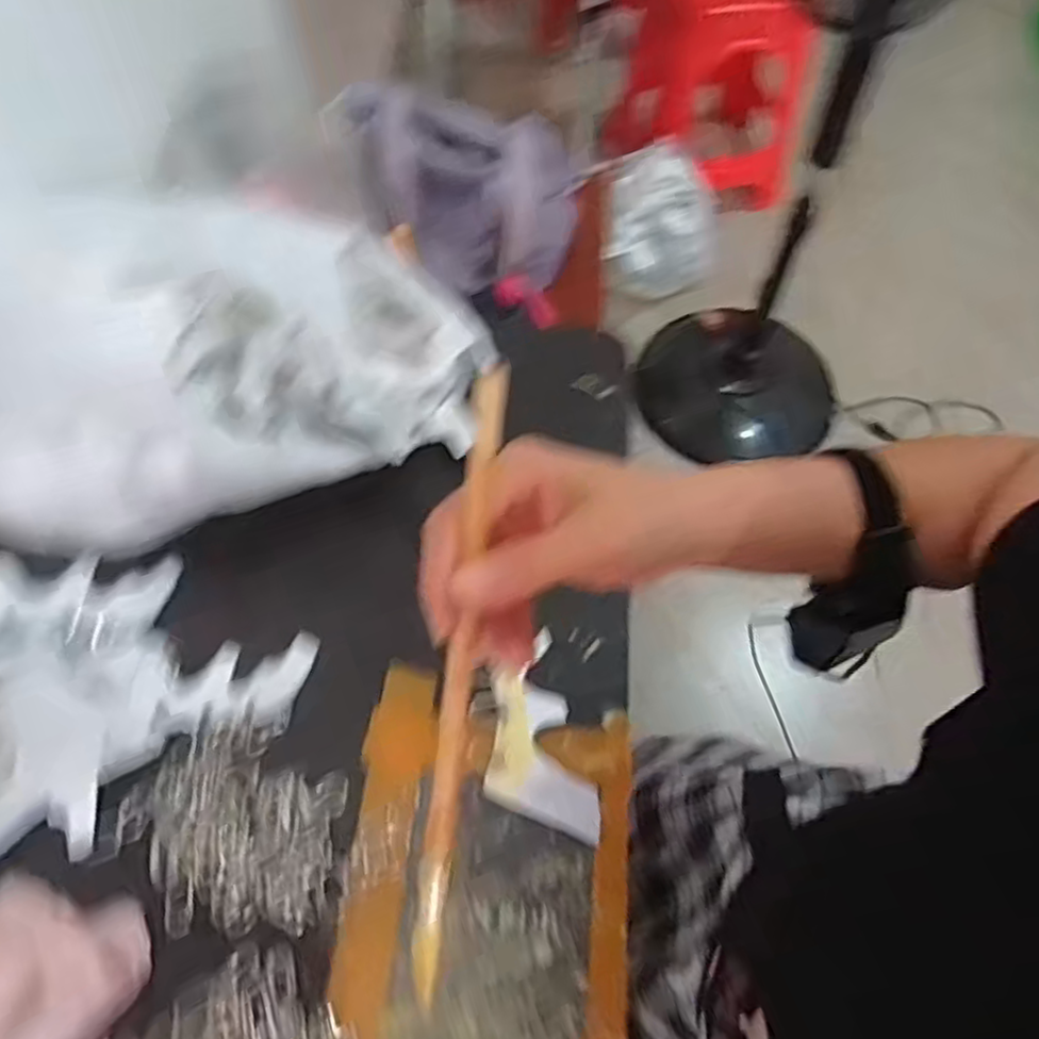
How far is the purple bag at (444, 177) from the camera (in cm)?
93.7
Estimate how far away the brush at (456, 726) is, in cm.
29.9
